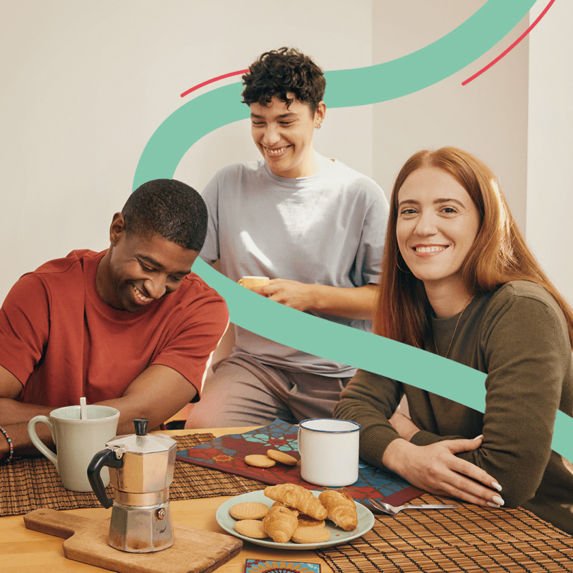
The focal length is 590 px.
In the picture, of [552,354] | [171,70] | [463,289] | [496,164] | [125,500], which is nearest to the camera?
[125,500]

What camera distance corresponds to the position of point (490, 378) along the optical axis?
1043 mm

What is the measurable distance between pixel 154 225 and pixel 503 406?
79 cm

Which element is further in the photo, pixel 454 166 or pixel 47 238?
pixel 47 238

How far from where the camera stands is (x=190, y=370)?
1308 mm

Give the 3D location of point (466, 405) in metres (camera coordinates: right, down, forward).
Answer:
(0.36, 0.23, 1.17)

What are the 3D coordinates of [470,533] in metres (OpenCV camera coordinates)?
(0.24, 0.32, 0.75)

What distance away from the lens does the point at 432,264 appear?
129cm

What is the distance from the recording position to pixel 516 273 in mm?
1222

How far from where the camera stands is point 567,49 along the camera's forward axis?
5.10ft

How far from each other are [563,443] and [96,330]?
3.44 feet

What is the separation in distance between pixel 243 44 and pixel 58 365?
1.21m

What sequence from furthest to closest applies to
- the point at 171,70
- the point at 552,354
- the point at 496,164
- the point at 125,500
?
the point at 171,70 > the point at 496,164 > the point at 552,354 > the point at 125,500

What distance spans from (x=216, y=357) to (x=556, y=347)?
1292mm

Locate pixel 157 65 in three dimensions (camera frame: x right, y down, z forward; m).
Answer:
(-0.42, -0.71, 1.90)

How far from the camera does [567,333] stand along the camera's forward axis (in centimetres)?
110

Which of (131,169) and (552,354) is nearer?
(552,354)

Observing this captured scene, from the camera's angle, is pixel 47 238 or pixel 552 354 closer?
pixel 552 354

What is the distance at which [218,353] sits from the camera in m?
2.10

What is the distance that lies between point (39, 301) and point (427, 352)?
0.87m

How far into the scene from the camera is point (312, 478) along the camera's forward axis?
2.94 feet

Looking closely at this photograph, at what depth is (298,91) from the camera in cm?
184

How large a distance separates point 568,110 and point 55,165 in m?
1.50
